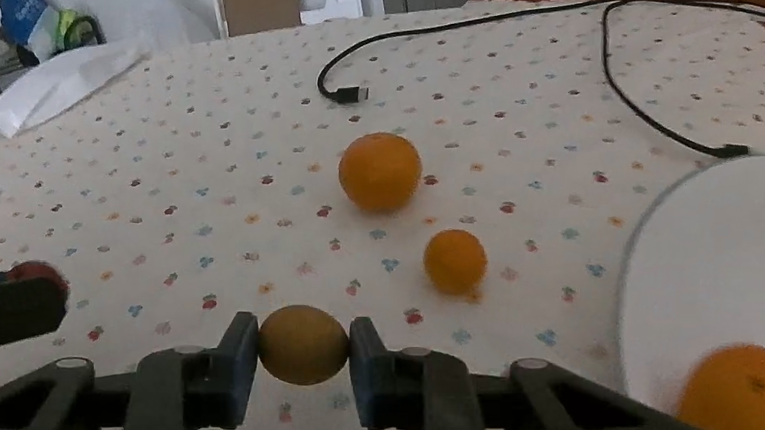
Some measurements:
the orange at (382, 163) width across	0.04 metres
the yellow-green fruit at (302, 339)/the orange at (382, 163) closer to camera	the yellow-green fruit
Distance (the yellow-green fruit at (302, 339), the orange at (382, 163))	0.13 metres
